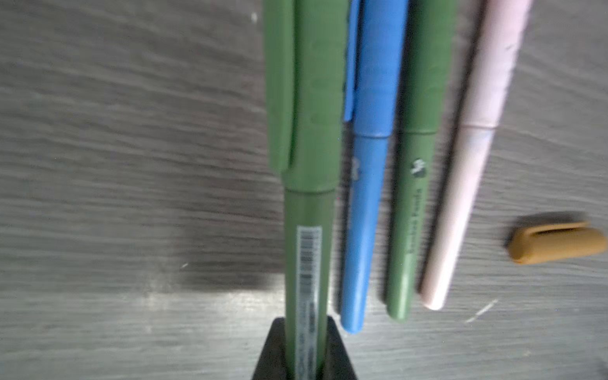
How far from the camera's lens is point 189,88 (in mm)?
82

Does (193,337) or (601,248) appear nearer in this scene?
(193,337)

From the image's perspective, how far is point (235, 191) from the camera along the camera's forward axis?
9.4cm

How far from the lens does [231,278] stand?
10.3cm

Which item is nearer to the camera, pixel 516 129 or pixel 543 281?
pixel 516 129

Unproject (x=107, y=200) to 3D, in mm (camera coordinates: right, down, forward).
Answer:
(-64, 3, 84)

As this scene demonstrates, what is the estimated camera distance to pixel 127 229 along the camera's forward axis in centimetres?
8.8

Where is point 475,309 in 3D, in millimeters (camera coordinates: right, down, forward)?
(95, 62, 148)

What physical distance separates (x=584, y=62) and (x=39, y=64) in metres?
0.212

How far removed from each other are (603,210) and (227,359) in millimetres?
221

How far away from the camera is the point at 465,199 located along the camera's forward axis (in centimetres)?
11.1

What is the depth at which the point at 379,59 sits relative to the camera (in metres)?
0.085

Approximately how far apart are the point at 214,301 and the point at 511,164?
14.6 centimetres

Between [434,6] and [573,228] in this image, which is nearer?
[434,6]

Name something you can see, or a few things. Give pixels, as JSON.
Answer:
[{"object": "green pen", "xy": [308, 205]}]

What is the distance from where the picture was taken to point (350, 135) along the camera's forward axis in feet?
0.328

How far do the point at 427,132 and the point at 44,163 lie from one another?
0.126 m

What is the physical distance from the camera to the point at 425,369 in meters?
0.150
